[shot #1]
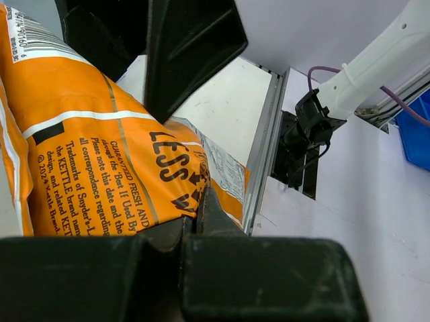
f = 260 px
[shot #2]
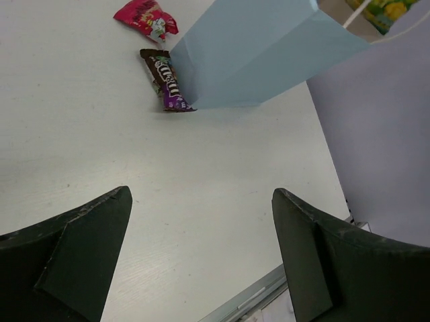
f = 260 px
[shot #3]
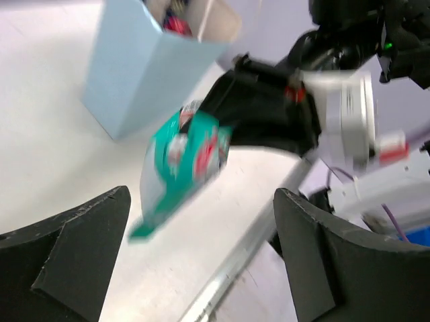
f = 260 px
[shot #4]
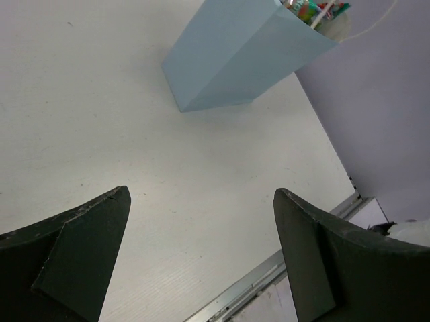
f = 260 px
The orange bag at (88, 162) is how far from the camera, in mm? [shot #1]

99 mm.

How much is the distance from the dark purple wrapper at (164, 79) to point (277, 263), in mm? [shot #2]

409 mm

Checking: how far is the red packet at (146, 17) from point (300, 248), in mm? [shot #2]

I get 459 mm.

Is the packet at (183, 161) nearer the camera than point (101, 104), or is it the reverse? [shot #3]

The packet at (183, 161) is in front.

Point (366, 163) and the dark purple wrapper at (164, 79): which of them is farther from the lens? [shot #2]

That would be point (366, 163).

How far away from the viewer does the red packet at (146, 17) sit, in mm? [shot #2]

I'd say 439 mm.

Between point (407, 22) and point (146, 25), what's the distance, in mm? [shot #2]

It comes to 599 mm.

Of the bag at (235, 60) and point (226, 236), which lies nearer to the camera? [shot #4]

Looks like the bag at (235, 60).

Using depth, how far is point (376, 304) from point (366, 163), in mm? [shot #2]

Close to 775 mm.

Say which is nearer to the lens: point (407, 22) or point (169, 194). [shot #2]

Point (169, 194), it seems.

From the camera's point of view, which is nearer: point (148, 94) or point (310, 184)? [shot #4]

Point (148, 94) is closest.

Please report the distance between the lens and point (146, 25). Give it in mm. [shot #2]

It's roughly 440 mm from the lens.

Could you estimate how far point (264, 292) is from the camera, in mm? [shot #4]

Depth: 478 mm.

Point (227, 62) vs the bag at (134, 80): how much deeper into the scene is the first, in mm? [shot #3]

I'd say 446 mm.

